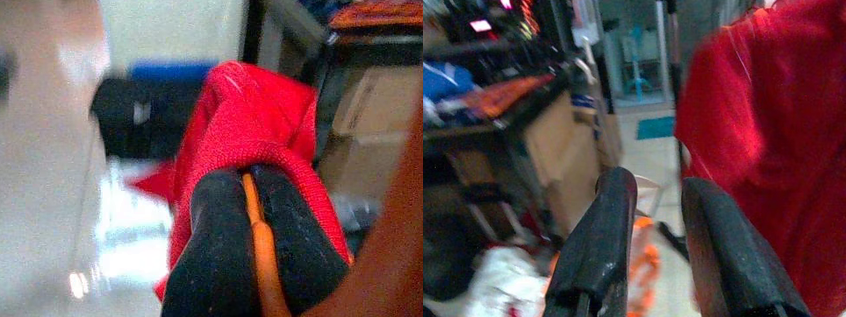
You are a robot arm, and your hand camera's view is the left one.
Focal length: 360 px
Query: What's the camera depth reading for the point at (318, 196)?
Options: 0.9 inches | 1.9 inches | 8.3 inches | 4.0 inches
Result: 4.0 inches
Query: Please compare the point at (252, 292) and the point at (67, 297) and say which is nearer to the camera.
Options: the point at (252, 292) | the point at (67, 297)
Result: the point at (252, 292)
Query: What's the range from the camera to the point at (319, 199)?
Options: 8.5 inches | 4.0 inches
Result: 4.0 inches
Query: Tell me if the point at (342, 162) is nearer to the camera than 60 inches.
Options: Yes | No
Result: Yes
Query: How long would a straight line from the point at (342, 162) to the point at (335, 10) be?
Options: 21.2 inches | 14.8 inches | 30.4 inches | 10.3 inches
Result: 14.8 inches
